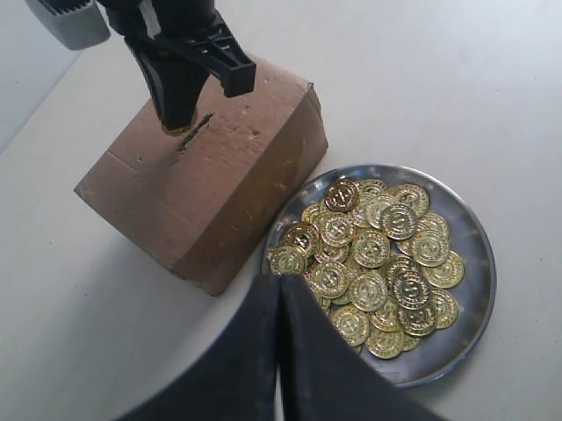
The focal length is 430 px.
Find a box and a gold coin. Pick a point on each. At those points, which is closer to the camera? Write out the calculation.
Box: at (198, 202), depth ~ 35.1 cm
Gold coin: at (430, 246), depth ~ 38.9 cm
Compare the depths: 35.1 < 38.9
Answer: box
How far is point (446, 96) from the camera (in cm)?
44.8
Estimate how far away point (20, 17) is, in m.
0.536
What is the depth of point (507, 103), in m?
0.428
